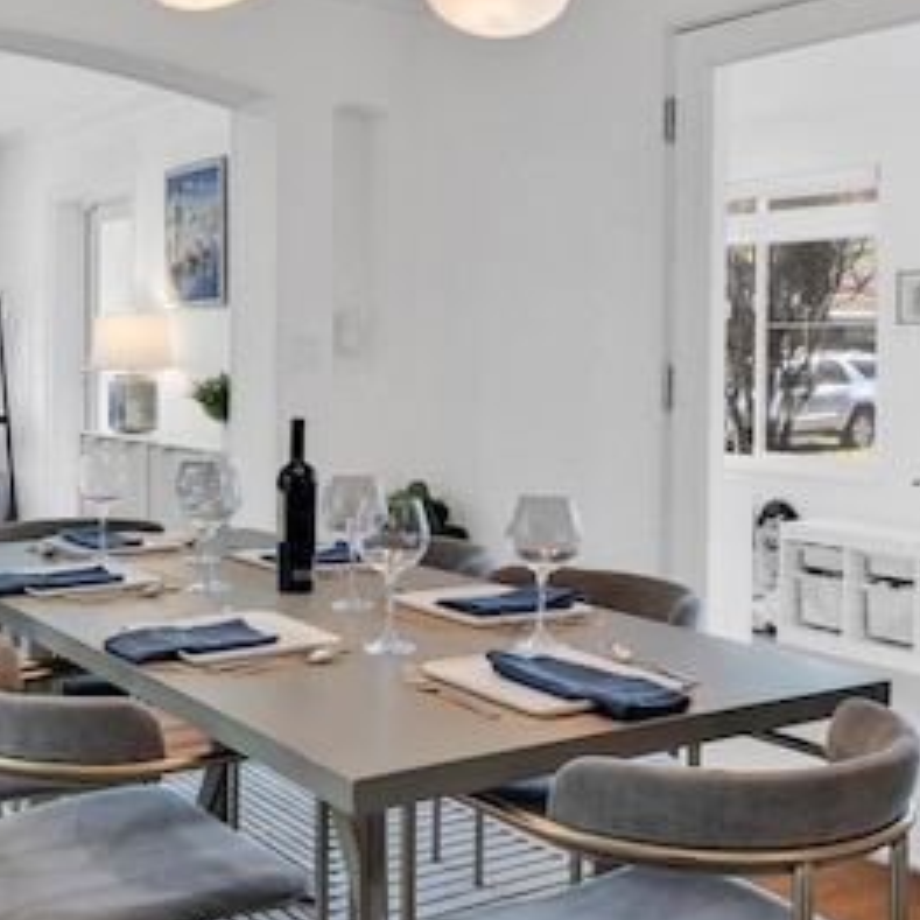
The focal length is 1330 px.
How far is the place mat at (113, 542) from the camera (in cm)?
288.3
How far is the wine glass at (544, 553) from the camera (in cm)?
202.9
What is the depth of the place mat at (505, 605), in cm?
227.8
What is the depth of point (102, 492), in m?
2.686
